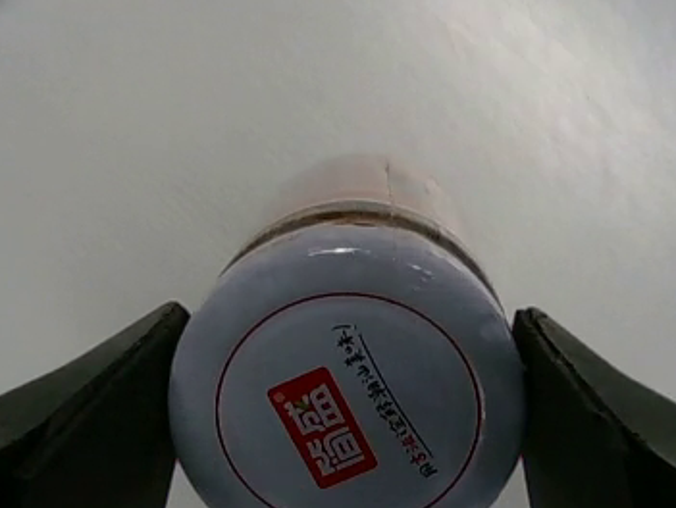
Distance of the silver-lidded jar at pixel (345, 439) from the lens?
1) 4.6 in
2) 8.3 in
1

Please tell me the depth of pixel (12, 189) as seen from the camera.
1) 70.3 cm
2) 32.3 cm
2

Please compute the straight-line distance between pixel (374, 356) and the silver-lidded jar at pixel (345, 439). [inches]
0.6 in.

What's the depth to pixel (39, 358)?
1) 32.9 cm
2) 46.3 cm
1

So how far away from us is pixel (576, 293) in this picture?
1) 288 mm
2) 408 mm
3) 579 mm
1

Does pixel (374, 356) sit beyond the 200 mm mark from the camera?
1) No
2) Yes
1

